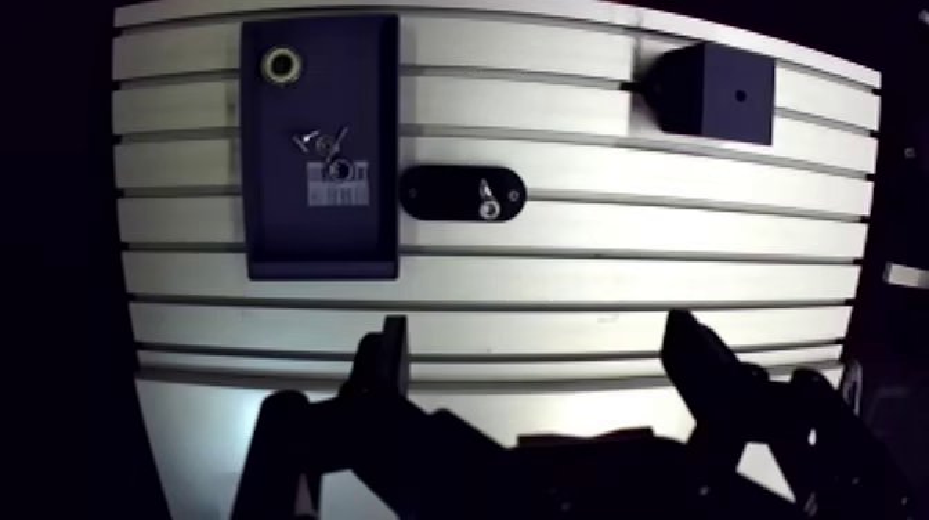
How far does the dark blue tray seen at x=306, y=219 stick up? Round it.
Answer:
In this pose, the height of the dark blue tray seen at x=306, y=219 is 3 centimetres.
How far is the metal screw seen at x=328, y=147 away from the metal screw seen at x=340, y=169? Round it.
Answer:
Measured in 3D, the distance from the metal screw seen at x=328, y=147 to the metal screw seen at x=340, y=169 is 2 centimetres.
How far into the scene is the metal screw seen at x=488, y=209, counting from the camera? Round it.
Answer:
Along the camera's viewing axis, the metal screw seen at x=488, y=209 is 43 centimetres out.
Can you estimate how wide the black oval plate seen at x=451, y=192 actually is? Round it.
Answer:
The estimated width of the black oval plate seen at x=451, y=192 is 4 centimetres.
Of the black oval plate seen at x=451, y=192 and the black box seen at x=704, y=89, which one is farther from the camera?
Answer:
Of the black box seen at x=704, y=89 and the black oval plate seen at x=451, y=192, the one farther from the camera is the black oval plate.
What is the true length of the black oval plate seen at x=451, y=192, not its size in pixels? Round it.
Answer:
At its longest, the black oval plate seen at x=451, y=192 measures roughly 10 centimetres.
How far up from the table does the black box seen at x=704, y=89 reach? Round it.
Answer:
As it sits, the black box seen at x=704, y=89 is 7 centimetres tall.
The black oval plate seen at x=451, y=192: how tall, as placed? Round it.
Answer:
As it sits, the black oval plate seen at x=451, y=192 is 2 centimetres tall.
